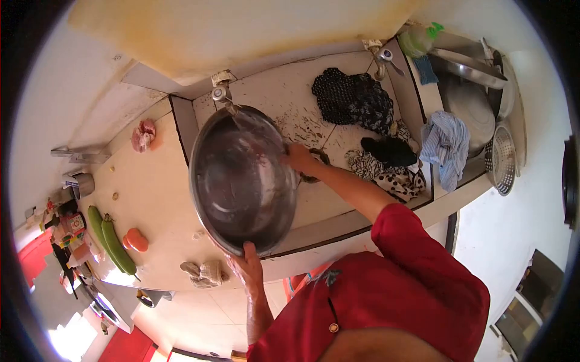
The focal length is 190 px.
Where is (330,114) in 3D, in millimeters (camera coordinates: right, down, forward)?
(106, -206, 522)

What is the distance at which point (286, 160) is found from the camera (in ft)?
1.664

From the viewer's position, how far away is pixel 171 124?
40.1cm

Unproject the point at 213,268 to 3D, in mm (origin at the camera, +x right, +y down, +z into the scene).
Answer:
(-249, 260, 479)

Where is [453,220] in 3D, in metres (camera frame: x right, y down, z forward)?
(1.508, 0.356, 1.252)

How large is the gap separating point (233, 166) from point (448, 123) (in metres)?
0.603

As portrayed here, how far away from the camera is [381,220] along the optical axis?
295 millimetres

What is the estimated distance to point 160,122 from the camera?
400 millimetres

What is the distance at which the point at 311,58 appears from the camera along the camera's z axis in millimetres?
488

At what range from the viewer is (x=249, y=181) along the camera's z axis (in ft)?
1.674

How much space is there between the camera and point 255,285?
31.7 centimetres

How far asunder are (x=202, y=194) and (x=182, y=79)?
10.00 inches

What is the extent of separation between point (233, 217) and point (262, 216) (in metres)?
0.081

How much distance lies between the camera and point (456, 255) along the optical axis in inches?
47.50

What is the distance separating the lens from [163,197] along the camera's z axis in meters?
0.446

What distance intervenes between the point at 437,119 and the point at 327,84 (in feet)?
1.081

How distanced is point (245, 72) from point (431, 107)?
584 mm
